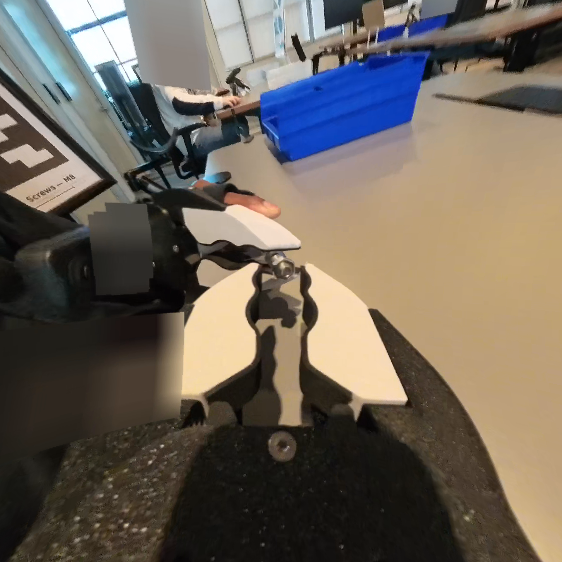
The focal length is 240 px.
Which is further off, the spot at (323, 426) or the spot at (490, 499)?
Of the spot at (323, 426) and the spot at (490, 499), the one with the larger depth is the spot at (323, 426).

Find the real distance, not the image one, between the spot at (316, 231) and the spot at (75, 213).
The estimated distance from the spot at (75, 213) to the spot at (316, 231) is 2.555m.

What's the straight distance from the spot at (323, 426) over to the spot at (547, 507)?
Taking depth into account, the spot at (323, 426) and the spot at (547, 507) are 0.106m apart.

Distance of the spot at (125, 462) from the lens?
Relative to the camera, the spot at (125, 462) sits at a depth of 0.049m.

